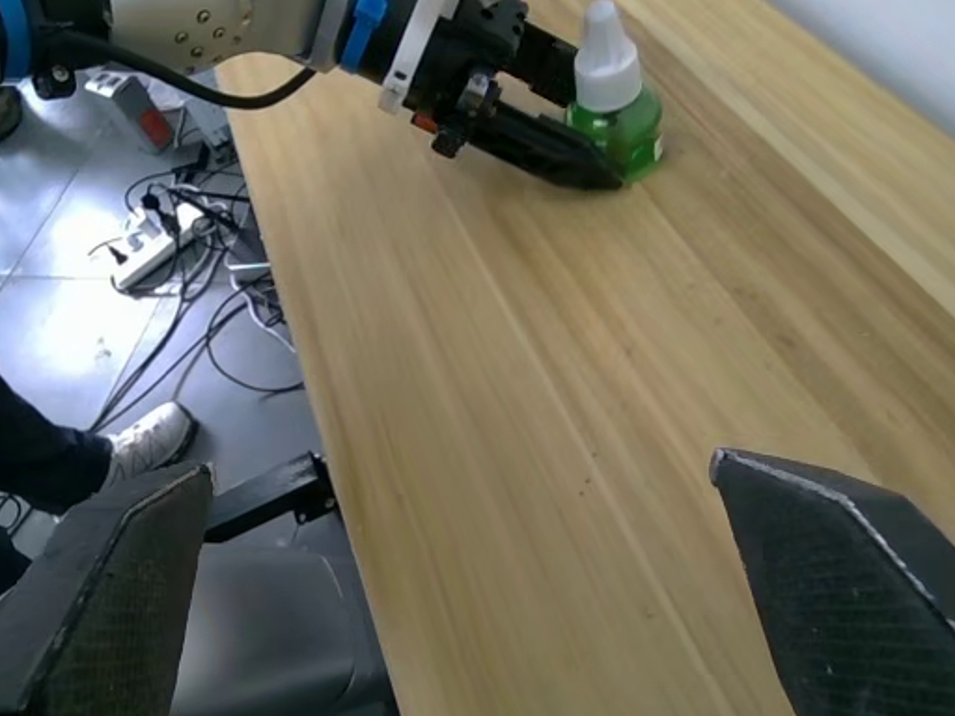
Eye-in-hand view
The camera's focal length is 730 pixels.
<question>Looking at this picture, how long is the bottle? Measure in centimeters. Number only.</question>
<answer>6.5</answer>
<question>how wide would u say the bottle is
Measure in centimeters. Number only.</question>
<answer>3.5</answer>
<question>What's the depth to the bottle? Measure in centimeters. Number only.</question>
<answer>31.8</answer>
